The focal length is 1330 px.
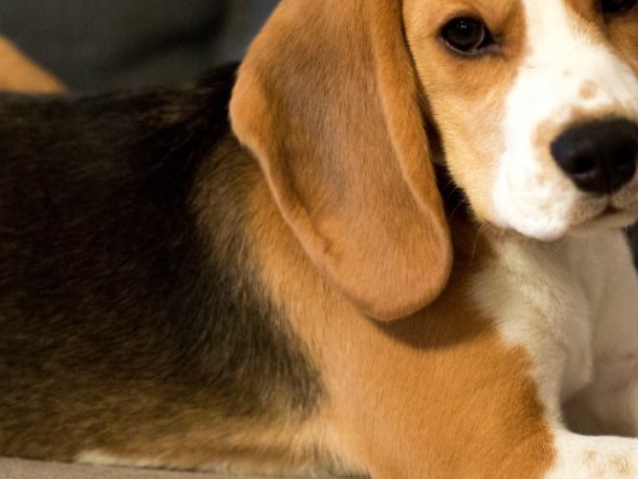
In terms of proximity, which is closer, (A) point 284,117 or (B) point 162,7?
(A) point 284,117

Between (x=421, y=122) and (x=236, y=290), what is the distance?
45 centimetres

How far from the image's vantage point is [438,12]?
6.52ft

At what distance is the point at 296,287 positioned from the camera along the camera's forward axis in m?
2.19

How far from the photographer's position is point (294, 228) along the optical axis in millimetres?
2031

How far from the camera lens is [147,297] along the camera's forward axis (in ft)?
7.41

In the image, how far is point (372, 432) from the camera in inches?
81.9

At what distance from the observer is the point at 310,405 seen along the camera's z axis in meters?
2.20

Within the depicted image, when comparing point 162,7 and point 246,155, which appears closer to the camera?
point 246,155

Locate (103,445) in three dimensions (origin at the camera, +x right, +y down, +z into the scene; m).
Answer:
(-0.37, 0.35, 2.29)

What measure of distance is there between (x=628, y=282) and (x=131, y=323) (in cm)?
90

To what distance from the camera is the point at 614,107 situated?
182 cm

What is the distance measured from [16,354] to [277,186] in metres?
0.58

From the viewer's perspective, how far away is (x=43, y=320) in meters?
2.27

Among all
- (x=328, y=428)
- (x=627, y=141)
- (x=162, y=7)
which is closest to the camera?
(x=627, y=141)

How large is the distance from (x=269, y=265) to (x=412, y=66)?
1.37 ft

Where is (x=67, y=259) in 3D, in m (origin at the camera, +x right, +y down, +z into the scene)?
(-0.43, 0.03, 2.27)

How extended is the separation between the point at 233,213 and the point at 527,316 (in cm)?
53

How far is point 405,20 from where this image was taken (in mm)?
2057

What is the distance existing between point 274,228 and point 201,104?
0.30 meters

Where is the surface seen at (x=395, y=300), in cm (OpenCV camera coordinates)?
(11, 9, 197)

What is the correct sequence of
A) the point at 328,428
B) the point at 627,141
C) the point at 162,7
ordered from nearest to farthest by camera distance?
the point at 627,141 < the point at 328,428 < the point at 162,7

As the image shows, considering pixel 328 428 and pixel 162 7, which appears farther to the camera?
pixel 162 7
